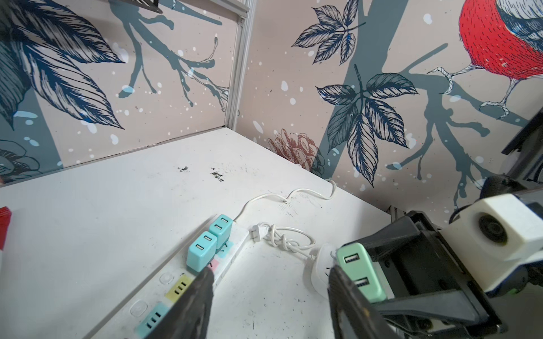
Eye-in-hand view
> Suppose you drive the end effector forward by 8 cm. Would you still come up short of the plug at (202, 249)?
Yes.
> Where's the plug at (202, 249) relative to the claw, left or right?
left
